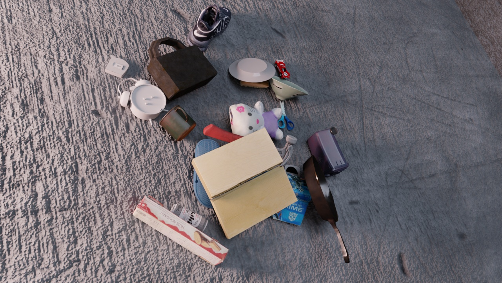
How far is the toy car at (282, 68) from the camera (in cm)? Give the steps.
Edge pixels: (277, 59), (286, 78)
Actual size ~ 8.5 cm
Size in pixels = sqrt((286 - 277)**2 + (78 - 59)**2) = 21 px
Focal length ~ 360 px
Depth = focal length * actual size / size in pixels = 360 * 8.5 / 21 = 145.7 cm
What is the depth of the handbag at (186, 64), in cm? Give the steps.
Edge pixels: (159, 39), (195, 89)
Actual size ~ 20.3 cm
Size in pixels = sqrt((195 - 159)**2 + (89 - 39)**2) = 62 px
Depth = focal length * actual size / size in pixels = 360 * 20.3 / 62 = 117.9 cm
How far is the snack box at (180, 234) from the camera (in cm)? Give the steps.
Edge pixels: (138, 203), (224, 258)
Actual size ~ 27.9 cm
Size in pixels = sqrt((224 - 138)**2 + (258 - 203)**2) = 102 px
Depth = focal length * actual size / size in pixels = 360 * 27.9 / 102 = 98.5 cm
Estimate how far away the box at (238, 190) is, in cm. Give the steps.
Edge pixels: (226, 143), (262, 221)
Actual size ~ 25.5 cm
Size in pixels = sqrt((262 - 226)**2 + (221 - 143)**2) = 86 px
Depth = focal length * actual size / size in pixels = 360 * 25.5 / 86 = 106.7 cm
